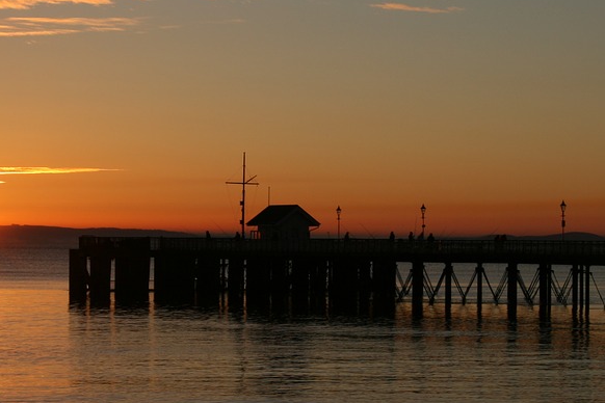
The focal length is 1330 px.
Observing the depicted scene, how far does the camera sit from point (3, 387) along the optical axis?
156 ft

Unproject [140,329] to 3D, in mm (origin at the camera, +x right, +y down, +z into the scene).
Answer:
(-9029, 7192, 74311)

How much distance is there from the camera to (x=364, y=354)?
58.7 meters

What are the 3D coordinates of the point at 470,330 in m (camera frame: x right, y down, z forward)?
(9.35, 7.21, 73.59)

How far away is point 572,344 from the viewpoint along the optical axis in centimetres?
6482

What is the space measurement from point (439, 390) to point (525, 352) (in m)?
15.6

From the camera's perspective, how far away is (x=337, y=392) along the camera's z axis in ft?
148

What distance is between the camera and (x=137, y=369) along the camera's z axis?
2084 inches

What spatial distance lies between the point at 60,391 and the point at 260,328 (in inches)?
1138

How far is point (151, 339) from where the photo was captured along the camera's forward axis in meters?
67.9

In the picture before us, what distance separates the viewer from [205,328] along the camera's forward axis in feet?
245

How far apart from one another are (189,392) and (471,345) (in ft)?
72.6

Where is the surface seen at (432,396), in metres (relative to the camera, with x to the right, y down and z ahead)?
(4.32, 6.45, 43.71)

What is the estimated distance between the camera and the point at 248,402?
4256 centimetres

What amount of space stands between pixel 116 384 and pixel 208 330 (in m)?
25.5

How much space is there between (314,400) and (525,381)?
9.19 m

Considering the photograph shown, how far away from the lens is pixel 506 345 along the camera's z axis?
6402 cm
